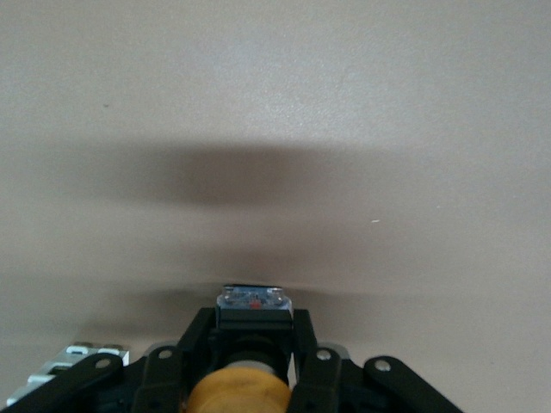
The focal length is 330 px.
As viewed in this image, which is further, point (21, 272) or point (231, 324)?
point (21, 272)

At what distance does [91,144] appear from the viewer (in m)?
0.167

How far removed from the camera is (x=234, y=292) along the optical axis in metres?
0.171

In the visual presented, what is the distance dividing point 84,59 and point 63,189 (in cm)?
6.6

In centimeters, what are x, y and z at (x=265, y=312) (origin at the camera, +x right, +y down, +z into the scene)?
(-0.6, 4.8, 15.2)

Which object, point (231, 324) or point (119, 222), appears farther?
point (119, 222)

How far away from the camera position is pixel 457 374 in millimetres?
195

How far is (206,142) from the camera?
16.7 cm

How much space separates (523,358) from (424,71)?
174 millimetres

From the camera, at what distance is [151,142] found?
16.7cm

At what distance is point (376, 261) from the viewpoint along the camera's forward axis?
181 millimetres

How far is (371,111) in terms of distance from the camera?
165 mm

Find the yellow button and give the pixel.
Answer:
(239,392)

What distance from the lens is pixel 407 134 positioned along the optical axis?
0.550 feet

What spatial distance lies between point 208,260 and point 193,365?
6.4cm

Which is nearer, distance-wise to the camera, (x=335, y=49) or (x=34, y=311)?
(x=335, y=49)

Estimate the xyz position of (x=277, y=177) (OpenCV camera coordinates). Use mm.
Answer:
(0, -15, 171)
